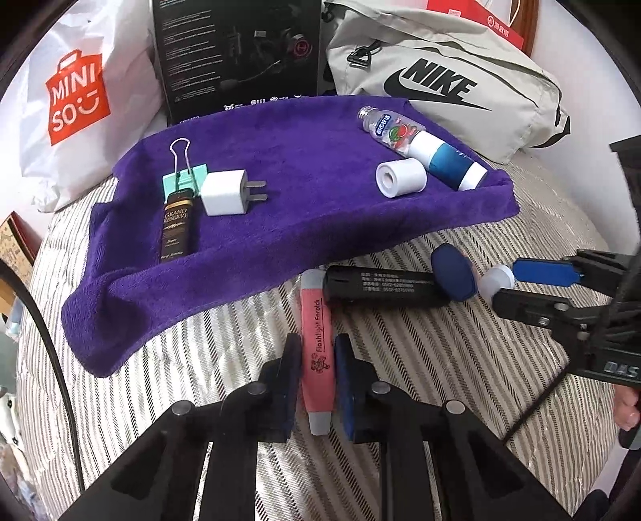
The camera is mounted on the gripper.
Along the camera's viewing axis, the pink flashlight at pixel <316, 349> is eleven centimetres out.
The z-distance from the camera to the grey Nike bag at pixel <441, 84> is twenty-one centimetres.
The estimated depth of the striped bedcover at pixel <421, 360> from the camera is twelve centimetres.
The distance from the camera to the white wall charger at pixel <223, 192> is fifteen centimetres.
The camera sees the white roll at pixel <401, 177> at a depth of sixteen centimetres.
